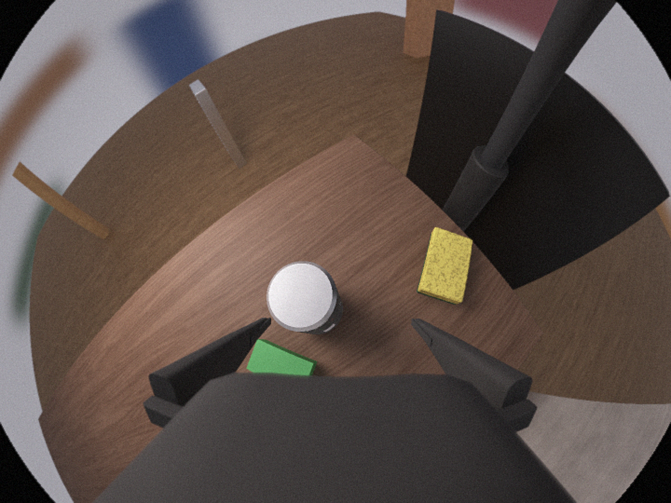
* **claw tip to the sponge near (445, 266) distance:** 0.229 m
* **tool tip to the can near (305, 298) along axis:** 0.084 m
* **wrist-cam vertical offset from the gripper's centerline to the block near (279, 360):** down: 0.102 m
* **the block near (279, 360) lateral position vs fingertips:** left: 0.081 m
